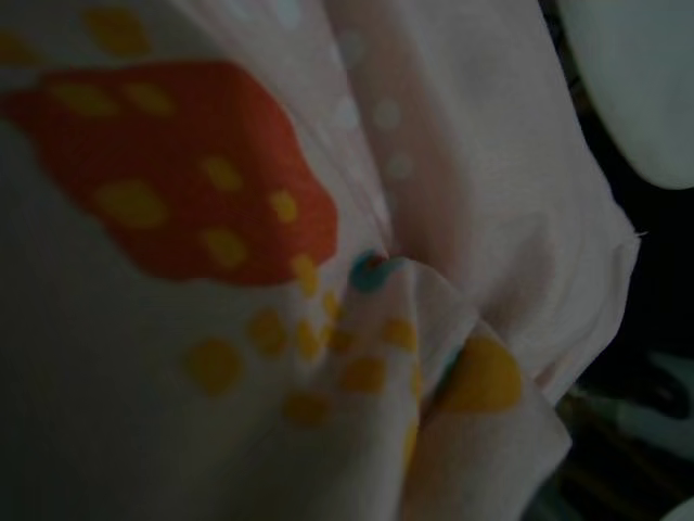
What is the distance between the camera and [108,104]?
0.220 ft

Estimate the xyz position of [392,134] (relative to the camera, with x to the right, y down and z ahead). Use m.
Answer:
(0.008, -0.024, 0.084)

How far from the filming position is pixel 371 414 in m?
0.067

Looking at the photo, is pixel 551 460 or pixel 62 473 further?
pixel 551 460

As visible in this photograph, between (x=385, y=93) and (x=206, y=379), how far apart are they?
0.058m

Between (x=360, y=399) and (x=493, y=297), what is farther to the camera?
(x=493, y=297)

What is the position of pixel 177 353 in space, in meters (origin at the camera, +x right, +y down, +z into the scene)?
(-0.025, 0.013, 0.062)

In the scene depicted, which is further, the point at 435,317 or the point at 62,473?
the point at 435,317

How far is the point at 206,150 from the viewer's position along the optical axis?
0.071m

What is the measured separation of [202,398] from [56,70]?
54 millimetres

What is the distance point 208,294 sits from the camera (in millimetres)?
66

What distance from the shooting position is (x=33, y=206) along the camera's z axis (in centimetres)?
6.0

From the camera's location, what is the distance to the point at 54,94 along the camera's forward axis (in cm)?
6.5

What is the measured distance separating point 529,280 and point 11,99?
0.099 metres

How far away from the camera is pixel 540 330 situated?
0.342 ft

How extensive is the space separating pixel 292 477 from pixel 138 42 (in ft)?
0.236

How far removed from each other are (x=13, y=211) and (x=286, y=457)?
5.1 cm

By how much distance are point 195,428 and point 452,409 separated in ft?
0.137

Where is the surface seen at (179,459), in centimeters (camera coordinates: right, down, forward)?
(-2.3, 2.7, 5.9)

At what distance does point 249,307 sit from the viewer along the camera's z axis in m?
0.068

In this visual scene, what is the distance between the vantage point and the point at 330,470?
61 mm
